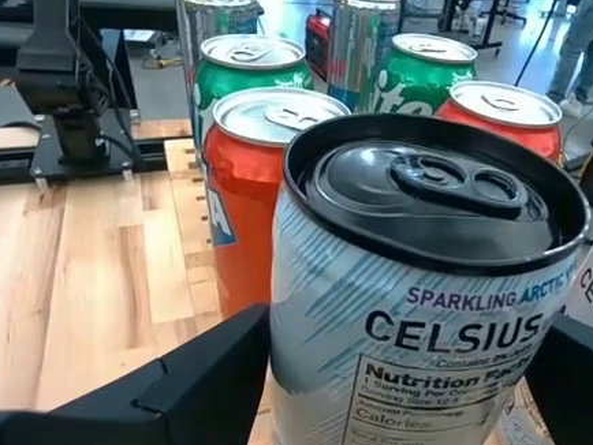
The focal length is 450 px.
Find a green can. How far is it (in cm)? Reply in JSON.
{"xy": [428, 63], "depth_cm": 26.7}
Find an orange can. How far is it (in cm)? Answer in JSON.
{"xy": [260, 115], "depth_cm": 17.3}
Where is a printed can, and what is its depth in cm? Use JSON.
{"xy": [364, 27], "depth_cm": 33.9}
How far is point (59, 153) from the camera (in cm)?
62.9
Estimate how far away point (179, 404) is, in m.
0.063
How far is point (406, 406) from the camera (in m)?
0.079
